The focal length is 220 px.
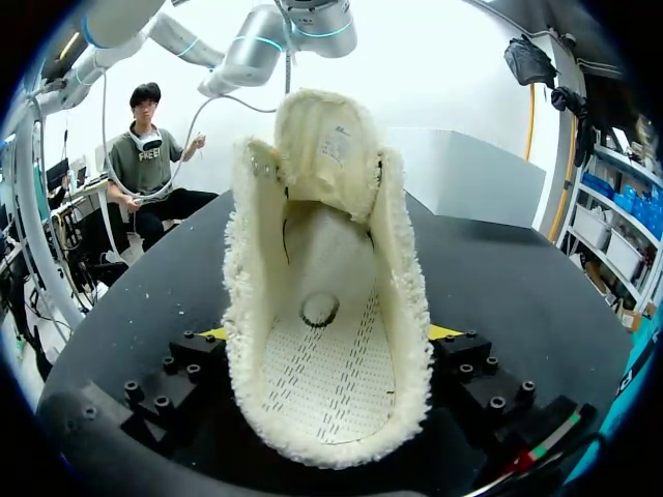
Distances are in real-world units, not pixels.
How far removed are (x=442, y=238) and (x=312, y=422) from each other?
25.0 cm

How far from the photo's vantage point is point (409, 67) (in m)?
1.076

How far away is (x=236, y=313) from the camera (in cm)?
6.6

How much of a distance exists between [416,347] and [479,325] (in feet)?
0.342

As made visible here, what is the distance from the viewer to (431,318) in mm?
136

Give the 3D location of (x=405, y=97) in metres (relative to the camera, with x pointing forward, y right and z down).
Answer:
(1.202, 0.508, -1.039)

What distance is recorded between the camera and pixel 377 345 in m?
0.102

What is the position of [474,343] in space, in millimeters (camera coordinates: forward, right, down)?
(64, 54, 37)

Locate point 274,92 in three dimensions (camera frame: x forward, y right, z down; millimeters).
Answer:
(1208, -409, -1077)

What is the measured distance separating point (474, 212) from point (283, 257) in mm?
336

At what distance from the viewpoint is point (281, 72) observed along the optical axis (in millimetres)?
1131

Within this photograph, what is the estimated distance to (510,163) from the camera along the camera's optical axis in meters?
0.271

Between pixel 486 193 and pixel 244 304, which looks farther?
pixel 486 193

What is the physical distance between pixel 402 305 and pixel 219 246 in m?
0.185

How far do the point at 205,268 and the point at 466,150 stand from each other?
0.373 metres

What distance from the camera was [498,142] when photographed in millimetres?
1256

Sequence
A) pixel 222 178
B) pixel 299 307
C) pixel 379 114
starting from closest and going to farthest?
pixel 299 307 → pixel 379 114 → pixel 222 178

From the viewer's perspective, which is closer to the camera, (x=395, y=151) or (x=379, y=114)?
(x=395, y=151)

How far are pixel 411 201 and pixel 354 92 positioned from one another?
4.195ft

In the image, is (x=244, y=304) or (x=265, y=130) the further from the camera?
(x=265, y=130)

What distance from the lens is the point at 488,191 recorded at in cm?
30.1

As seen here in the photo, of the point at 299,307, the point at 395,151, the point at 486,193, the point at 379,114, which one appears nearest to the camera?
the point at 395,151

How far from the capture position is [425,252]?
0.712 ft
